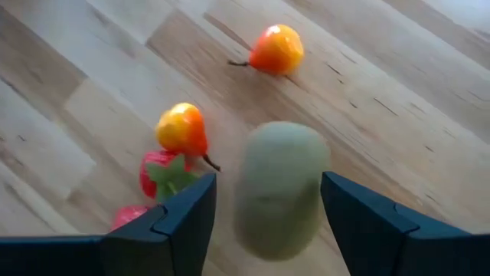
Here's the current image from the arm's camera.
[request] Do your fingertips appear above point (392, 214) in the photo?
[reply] yes
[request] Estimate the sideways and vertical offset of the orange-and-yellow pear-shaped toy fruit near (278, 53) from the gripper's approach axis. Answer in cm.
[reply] right 0.7, up 5.1
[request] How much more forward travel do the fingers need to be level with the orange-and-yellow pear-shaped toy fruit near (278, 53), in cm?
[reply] 6.5
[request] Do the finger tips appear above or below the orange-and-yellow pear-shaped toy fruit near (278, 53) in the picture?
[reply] below
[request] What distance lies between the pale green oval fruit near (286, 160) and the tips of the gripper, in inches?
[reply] 0.4
